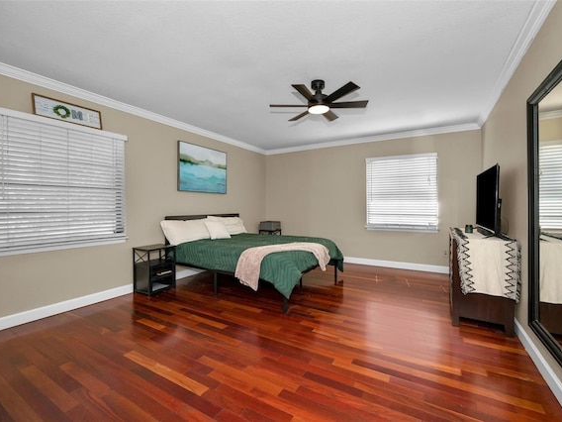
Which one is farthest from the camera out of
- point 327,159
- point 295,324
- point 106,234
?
point 327,159

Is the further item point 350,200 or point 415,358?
point 350,200

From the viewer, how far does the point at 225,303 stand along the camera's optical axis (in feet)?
11.1

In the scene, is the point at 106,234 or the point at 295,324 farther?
the point at 106,234

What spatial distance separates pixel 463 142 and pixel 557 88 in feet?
10.4

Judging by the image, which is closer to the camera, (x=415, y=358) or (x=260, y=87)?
(x=415, y=358)

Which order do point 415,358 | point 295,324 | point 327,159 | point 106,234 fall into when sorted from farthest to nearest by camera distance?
1. point 327,159
2. point 106,234
3. point 295,324
4. point 415,358

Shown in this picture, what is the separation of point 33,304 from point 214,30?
11.1 feet

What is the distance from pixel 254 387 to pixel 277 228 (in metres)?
4.46

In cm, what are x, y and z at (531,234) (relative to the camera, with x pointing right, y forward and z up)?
(193, 198, -18)

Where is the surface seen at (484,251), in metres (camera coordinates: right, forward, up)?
(1.93, 2.45, -0.38)

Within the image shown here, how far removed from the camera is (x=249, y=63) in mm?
2627

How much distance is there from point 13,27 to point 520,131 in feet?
14.2

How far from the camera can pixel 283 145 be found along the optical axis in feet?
19.8

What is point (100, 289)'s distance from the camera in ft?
11.5

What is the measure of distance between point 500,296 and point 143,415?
3037mm

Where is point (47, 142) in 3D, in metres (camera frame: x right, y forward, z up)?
(-2.62, 3.05, 0.77)

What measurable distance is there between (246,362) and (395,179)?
4.21 m

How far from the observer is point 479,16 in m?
1.94

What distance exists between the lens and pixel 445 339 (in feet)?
7.85

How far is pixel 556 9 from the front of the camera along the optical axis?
5.52ft

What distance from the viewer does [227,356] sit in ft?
7.20

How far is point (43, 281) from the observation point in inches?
119
